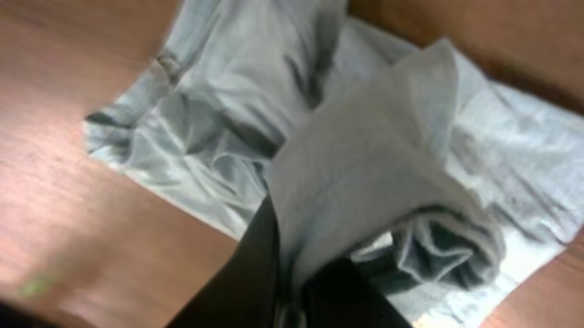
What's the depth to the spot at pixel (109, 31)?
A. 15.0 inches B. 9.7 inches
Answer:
B
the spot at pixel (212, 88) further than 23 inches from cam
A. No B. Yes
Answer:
A
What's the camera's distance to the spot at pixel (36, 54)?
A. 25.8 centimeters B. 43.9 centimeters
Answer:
A
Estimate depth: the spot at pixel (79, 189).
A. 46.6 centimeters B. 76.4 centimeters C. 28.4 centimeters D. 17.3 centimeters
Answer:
C
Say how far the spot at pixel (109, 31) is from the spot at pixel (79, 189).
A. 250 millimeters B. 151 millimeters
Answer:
B
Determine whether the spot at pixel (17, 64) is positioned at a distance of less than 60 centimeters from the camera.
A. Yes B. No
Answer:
A
